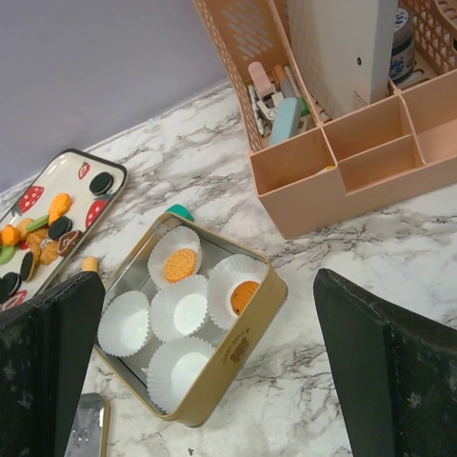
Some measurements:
<question>A caption banner slides in from one edge of the photo. From which edge, top or bottom, must it come to cover the white paper cup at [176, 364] before the orange cookie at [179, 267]?</question>
<answer>bottom</answer>
<question>When listing objects in order starting from the image's right edge, does the orange cookie come after or before the gripper?</question>
<answer>after</answer>
